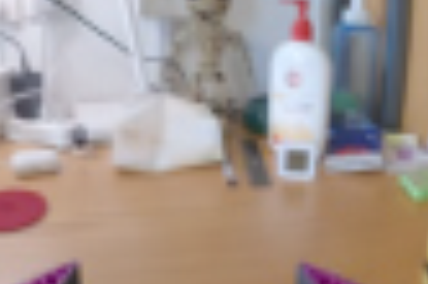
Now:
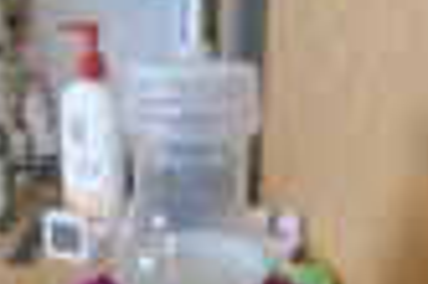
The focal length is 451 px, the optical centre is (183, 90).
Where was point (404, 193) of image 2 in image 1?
out of view
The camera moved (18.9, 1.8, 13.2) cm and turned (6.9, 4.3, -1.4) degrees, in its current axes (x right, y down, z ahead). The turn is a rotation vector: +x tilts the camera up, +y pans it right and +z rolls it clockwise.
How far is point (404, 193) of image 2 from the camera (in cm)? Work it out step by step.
In image 1: out of view, so can't triangulate
Depth by eye ≈ 24.7 cm
